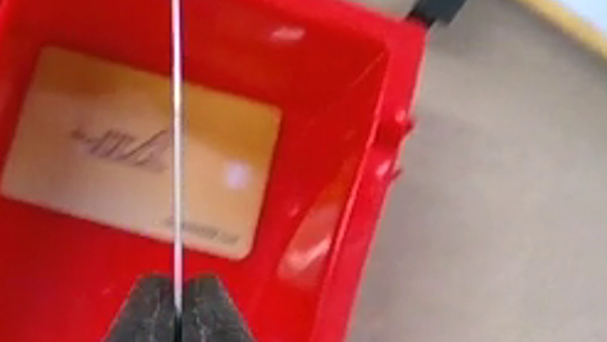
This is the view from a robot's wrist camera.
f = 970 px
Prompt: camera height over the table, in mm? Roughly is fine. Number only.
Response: 320

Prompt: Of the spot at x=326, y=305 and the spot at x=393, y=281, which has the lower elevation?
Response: spot at x=393, y=281

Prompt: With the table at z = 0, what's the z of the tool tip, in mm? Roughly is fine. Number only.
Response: 171

